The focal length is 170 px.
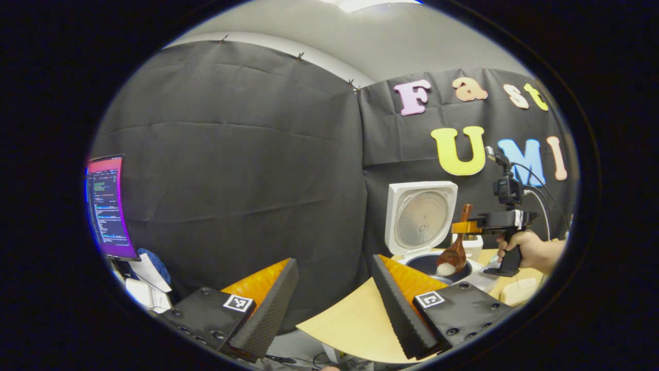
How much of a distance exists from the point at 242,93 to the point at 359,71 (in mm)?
2816

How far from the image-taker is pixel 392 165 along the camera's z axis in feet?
3.488

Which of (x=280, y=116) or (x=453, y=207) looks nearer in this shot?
(x=453, y=207)

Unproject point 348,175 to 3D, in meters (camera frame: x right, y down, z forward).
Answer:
(0.126, -0.079, 1.110)

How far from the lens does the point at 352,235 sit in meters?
1.090

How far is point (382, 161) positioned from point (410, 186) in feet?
2.484

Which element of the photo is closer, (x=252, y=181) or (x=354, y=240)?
(x=252, y=181)

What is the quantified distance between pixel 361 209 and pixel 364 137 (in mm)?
640

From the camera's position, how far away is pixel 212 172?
531mm

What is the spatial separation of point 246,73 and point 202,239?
93.8 cm

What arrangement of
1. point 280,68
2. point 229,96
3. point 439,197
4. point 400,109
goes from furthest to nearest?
1. point 400,109
2. point 280,68
3. point 229,96
4. point 439,197

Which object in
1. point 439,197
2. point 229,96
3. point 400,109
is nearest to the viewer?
point 439,197

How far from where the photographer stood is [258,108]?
2.194 feet

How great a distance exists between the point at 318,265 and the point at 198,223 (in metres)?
0.711

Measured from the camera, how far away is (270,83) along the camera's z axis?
27.69 inches

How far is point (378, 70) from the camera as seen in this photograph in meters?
2.201

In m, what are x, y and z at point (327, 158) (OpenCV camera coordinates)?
(-0.019, -0.193, 0.991)

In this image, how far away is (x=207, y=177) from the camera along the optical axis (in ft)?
1.697

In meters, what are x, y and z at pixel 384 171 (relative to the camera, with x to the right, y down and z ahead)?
(0.382, -0.118, 1.103)

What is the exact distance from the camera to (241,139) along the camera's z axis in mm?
617

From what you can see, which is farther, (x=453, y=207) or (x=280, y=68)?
(x=280, y=68)

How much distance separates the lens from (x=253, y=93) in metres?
0.637

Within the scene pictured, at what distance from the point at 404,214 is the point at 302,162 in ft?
1.994
